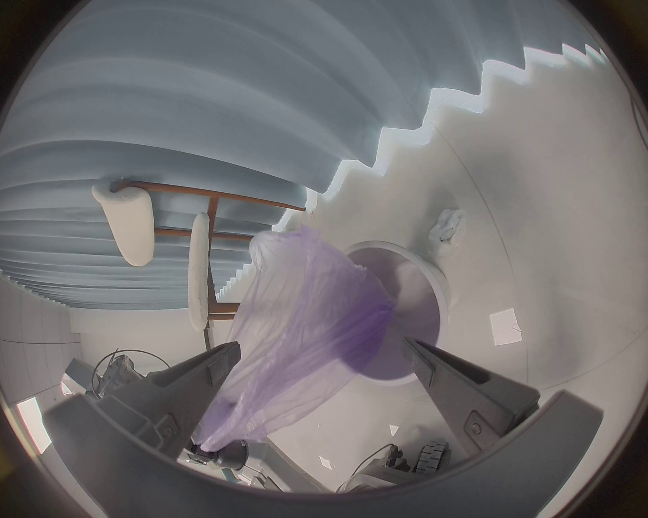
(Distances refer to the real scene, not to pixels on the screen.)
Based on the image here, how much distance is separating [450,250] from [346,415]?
70.8 cm

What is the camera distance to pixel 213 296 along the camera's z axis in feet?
1.42

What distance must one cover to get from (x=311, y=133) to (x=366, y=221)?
305 millimetres

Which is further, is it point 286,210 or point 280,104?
point 286,210

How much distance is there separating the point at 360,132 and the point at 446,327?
482 millimetres

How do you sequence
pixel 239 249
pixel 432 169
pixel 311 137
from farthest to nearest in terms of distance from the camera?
pixel 239 249 → pixel 311 137 → pixel 432 169

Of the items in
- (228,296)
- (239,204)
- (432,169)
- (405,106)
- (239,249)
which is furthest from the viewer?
(228,296)

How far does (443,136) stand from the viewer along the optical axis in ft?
1.15

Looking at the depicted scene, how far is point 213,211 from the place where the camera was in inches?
20.85

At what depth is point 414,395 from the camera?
39.1 centimetres

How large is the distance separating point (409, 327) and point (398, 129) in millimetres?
587

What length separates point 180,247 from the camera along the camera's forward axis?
75.4 centimetres

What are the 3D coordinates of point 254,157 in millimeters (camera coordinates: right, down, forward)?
(-192, -283, 426)

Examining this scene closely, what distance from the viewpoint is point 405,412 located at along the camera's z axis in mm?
400

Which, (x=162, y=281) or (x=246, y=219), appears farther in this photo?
(x=162, y=281)

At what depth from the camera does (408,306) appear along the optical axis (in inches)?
17.16

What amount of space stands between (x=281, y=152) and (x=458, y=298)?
609 mm

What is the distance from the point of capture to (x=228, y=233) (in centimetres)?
82.5

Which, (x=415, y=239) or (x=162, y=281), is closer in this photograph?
(x=415, y=239)

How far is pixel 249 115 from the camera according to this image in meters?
0.35

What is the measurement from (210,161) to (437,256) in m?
0.71

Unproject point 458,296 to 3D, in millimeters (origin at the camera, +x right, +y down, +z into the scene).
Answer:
(316, 84, 344)

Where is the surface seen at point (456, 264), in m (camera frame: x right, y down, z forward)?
(0.312, 0.010, 0.351)
